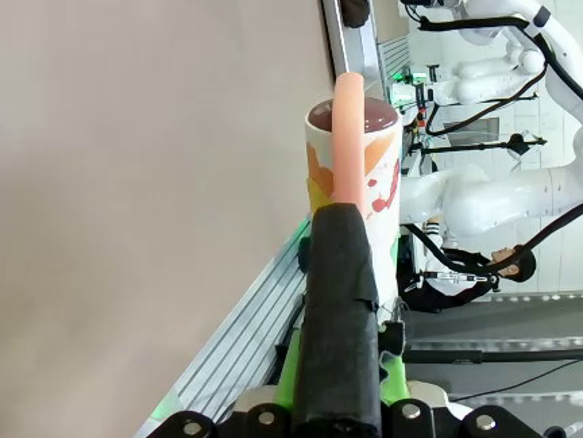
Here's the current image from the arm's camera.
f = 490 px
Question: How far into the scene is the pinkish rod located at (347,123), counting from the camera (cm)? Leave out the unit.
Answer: 15.6

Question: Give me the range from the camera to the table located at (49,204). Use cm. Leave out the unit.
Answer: 27.1

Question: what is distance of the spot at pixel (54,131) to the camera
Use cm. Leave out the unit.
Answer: 27.5

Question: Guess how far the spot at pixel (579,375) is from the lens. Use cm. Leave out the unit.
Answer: 322.7

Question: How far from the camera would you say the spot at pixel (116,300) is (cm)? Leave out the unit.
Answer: 32.6

